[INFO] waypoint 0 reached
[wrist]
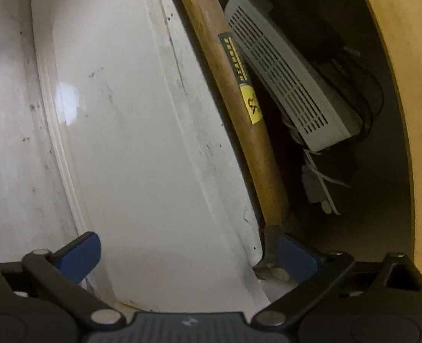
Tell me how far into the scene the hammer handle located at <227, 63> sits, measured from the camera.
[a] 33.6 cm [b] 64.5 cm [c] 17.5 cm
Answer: c
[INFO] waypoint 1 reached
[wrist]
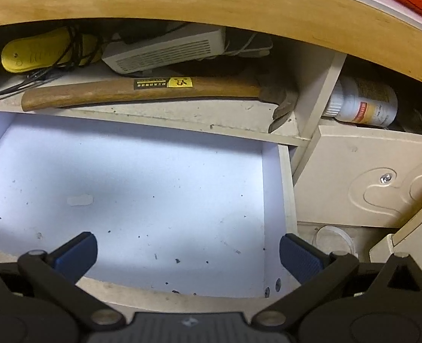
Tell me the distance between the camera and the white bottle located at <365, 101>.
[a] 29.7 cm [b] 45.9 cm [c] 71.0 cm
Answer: a
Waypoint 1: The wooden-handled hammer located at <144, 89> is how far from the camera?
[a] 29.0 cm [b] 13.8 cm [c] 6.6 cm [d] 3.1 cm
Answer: a
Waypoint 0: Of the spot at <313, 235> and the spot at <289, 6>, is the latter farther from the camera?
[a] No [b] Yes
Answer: a
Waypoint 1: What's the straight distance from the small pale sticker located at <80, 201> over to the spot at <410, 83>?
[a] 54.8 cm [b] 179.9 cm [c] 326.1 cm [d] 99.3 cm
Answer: a
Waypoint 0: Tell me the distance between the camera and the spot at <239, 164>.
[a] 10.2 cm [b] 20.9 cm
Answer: b
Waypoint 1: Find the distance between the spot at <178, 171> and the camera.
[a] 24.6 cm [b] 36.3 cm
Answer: b
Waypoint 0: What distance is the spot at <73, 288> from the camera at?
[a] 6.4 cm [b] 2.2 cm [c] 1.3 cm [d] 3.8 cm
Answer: a
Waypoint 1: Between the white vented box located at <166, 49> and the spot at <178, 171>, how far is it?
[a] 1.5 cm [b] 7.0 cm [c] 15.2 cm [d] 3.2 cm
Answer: c
